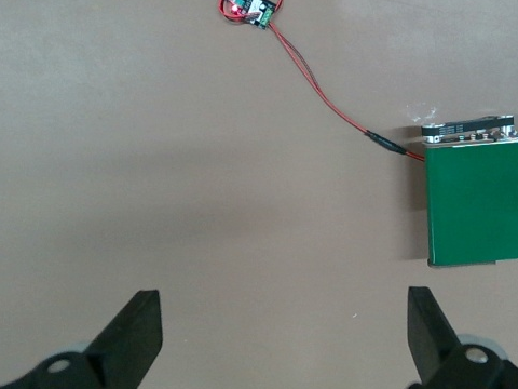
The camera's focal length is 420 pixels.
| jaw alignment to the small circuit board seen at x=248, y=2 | 71 mm to the left, then 202 mm up |
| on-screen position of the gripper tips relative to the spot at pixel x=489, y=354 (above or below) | above |
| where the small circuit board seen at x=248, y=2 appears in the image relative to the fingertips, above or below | above |
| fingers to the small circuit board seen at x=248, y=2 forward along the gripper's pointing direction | 379 mm |
